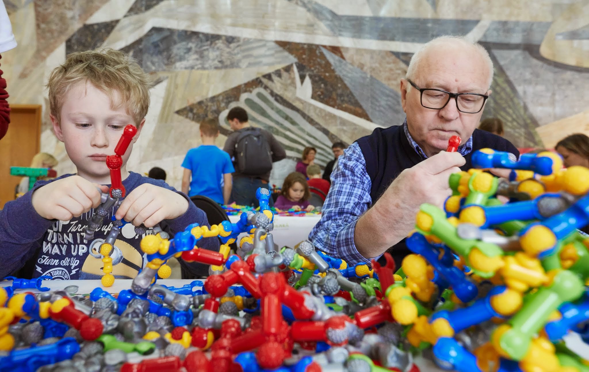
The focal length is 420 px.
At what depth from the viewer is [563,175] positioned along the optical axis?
1.32 feet

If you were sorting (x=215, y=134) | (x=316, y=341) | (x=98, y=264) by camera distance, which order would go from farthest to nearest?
1. (x=215, y=134)
2. (x=98, y=264)
3. (x=316, y=341)

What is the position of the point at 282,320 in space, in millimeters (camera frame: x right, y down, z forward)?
(-13, 142, 440)

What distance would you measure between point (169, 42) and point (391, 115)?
3926 mm

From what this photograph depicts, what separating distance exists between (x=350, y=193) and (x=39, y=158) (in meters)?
5.58

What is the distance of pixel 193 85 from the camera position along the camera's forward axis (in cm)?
692

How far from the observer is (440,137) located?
1.29 metres

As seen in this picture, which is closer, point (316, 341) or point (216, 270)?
point (316, 341)

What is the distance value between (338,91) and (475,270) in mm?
6885

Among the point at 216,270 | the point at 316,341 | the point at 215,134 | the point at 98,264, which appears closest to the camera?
the point at 316,341

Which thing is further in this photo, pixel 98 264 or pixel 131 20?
pixel 131 20

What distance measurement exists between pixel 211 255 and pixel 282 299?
17 centimetres

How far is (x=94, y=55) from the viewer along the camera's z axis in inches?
49.3

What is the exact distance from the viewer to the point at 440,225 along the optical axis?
1.32 ft

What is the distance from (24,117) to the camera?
704 centimetres

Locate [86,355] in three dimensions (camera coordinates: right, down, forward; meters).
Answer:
(-0.22, 0.18, 0.45)

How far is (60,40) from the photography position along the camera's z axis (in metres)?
6.88

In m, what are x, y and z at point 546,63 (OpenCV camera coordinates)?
(4.27, -2.08, 7.05)

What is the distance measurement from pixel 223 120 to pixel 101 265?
5.92 meters

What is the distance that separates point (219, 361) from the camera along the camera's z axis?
0.41 metres

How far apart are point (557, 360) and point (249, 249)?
18.0 inches

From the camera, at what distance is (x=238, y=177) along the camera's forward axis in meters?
4.39

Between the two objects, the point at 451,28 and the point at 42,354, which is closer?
the point at 42,354
